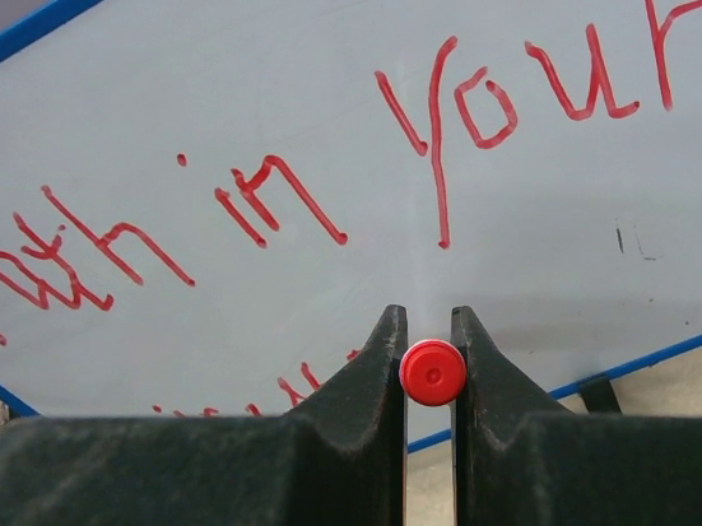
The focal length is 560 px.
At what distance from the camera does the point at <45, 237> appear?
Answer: about 0.20 metres
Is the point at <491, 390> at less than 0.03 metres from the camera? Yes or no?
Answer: no
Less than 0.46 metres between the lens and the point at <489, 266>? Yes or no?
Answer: yes
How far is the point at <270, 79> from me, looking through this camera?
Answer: about 0.17 metres
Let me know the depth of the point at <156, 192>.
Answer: about 0.19 metres
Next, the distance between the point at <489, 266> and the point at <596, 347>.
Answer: about 0.06 metres
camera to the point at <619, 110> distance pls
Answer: about 0.16 metres
